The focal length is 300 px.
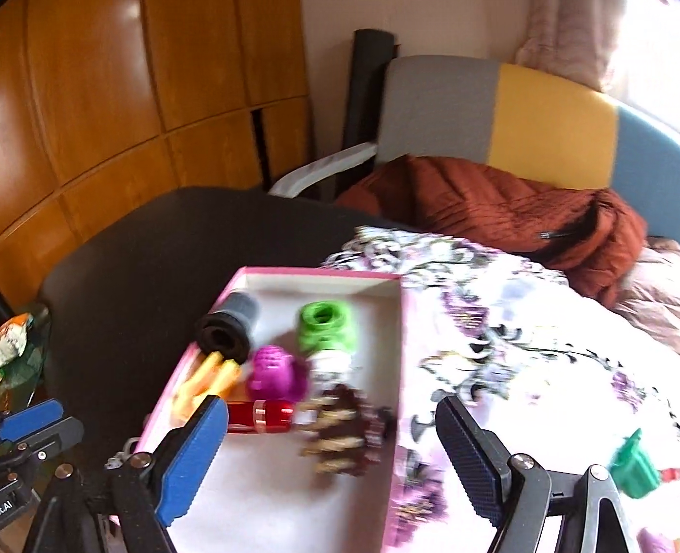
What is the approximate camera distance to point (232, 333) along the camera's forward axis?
0.797 ft

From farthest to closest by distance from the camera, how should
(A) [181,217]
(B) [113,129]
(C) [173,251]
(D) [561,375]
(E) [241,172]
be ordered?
(E) [241,172] > (B) [113,129] > (A) [181,217] > (C) [173,251] > (D) [561,375]

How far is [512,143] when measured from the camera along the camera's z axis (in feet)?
2.28

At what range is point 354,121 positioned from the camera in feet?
3.38

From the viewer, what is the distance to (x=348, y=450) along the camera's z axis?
15.2cm

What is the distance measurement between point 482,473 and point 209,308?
336 millimetres

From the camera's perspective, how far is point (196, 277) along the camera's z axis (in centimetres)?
38.7

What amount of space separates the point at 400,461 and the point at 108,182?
98.5cm

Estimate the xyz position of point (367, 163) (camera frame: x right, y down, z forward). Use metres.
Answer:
(0.096, -0.400, 1.002)

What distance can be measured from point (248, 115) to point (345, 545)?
50.42 inches

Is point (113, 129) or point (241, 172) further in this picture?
point (241, 172)

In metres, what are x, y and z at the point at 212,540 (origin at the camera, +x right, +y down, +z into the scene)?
(-0.089, 0.179, 0.132)

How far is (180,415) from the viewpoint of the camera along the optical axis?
199mm

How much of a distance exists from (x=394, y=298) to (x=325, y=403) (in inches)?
6.51

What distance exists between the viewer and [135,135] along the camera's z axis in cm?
69.5

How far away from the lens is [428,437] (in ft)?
0.67

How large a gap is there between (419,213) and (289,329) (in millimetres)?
444

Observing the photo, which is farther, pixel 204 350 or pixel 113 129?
pixel 113 129

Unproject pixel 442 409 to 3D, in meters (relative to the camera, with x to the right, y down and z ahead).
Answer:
(0.039, 0.048, 0.099)

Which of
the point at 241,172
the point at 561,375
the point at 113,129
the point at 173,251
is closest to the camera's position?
the point at 561,375

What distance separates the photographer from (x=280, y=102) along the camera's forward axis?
1.14 m

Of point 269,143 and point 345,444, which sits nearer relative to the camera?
point 345,444

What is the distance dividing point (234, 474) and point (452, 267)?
32.8 cm
